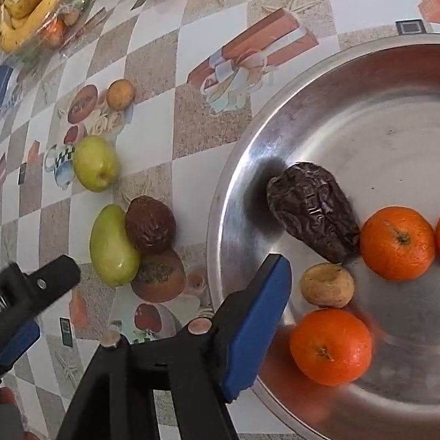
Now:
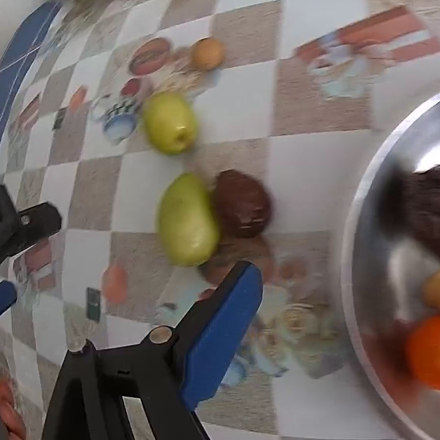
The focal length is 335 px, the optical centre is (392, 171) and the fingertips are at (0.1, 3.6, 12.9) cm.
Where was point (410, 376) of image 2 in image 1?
[300, 373]
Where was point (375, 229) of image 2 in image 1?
[249, 233]
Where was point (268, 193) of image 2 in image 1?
[173, 212]
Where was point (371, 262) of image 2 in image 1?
[246, 265]
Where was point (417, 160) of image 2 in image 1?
[283, 159]
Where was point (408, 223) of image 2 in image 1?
[278, 223]
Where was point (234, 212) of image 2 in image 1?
[140, 233]
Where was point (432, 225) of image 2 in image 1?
[294, 223]
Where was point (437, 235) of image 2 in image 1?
[302, 232]
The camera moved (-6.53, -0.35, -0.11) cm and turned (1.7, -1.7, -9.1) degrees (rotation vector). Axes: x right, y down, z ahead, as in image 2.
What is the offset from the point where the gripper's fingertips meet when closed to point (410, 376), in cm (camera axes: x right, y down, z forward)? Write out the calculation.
In image 1: (300, 373)
Lens distortion: too large to triangulate
Depth by eye: about 14.2 cm
Right of the camera: about 0.9 cm
Down from the camera: about 10.0 cm
Offset = (right, down, depth) - fingertips = (0.9, 10.0, 14.2) - (0.1, 3.6, 12.9) = (0.8, 6.4, 1.3) cm
Is that point where the fingertips would close? no
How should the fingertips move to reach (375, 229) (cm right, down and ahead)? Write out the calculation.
In image 1: (249, 233)
Lens distortion: too large to triangulate
Depth by eye: about 16.2 cm
Right of the camera = (x - centre x) * depth / focal length = (375 - 392) * 16.2 / 335 = -0.8 cm
Down from the camera = (y - centre y) * depth / focal length = (229 - 171) * 16.2 / 335 = 2.8 cm
Offset = (right, down, depth) - fingertips = (-0.8, 2.8, 16.2) - (0.1, 3.6, 12.9) = (-0.9, -0.8, 3.3) cm
Is that point where the fingertips would close? no
